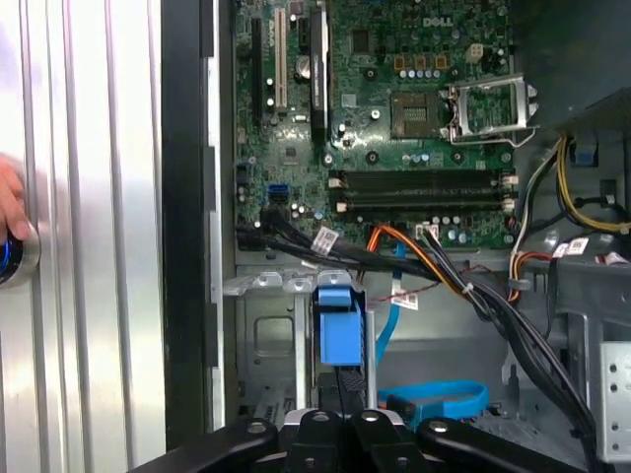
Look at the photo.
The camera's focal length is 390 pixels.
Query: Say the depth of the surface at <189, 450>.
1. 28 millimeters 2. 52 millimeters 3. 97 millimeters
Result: 3.
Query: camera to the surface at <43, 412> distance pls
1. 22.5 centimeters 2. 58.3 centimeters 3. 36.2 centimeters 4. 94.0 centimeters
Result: 3.
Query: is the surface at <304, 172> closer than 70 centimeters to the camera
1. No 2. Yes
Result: 2.
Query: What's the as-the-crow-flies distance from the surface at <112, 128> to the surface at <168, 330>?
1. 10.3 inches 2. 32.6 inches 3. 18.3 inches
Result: 1.
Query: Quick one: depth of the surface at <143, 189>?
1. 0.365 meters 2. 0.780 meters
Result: 1.
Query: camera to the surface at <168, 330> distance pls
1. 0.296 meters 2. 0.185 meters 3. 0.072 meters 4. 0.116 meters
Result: 2.
